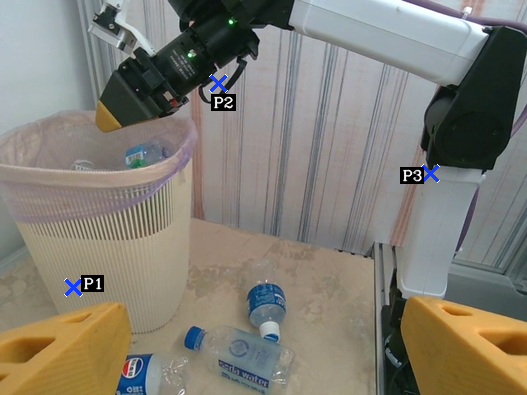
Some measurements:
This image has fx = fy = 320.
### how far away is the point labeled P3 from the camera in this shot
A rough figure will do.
36 centimeters

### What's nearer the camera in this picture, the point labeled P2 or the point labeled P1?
the point labeled P1

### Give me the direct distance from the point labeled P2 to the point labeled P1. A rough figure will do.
50 centimeters

